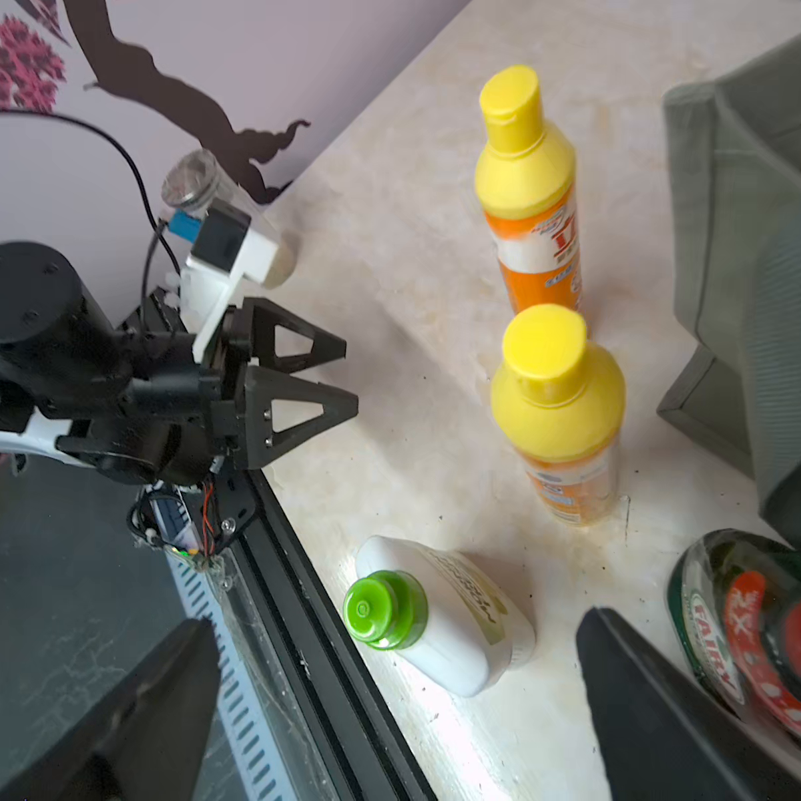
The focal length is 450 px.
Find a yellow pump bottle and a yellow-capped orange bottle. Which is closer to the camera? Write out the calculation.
Yellow pump bottle: pixel (559, 379), depth ≈ 15.5 cm
Yellow-capped orange bottle: pixel (524, 181), depth ≈ 23.2 cm
Comparison: 15.5 < 23.2
Closer to the camera: yellow pump bottle
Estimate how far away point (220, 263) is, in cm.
28.0
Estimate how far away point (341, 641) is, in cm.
38.8
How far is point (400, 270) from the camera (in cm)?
52.4
